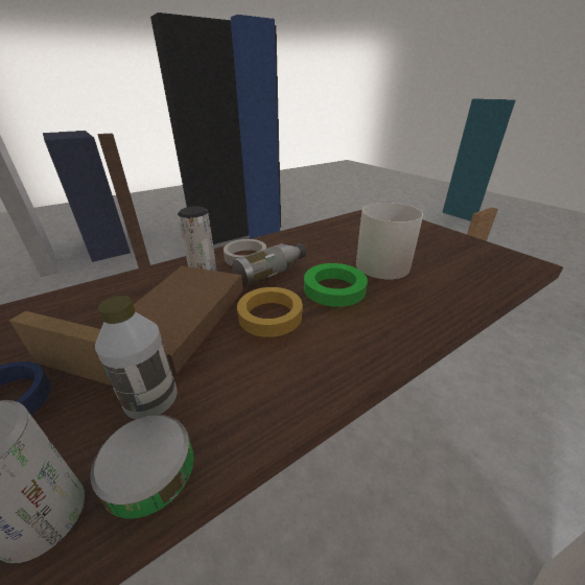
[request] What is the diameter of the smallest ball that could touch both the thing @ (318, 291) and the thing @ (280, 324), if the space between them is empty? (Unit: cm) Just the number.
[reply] 3
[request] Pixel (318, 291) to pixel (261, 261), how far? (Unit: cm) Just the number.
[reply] 12
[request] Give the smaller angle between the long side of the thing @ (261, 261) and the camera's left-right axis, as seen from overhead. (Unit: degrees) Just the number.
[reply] 40
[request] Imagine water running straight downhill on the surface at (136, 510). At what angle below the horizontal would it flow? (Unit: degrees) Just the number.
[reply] 90
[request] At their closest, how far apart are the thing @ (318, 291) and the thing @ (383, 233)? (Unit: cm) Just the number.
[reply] 3
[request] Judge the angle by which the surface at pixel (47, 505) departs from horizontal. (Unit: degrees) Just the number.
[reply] 90
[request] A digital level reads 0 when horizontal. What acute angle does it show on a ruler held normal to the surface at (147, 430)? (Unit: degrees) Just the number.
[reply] 90
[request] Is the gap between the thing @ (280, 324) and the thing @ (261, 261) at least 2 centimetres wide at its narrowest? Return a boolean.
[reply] True
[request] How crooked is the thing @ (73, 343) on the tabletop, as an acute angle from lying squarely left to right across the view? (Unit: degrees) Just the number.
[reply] 18
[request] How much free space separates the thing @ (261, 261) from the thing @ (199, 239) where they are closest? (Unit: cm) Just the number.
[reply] 4
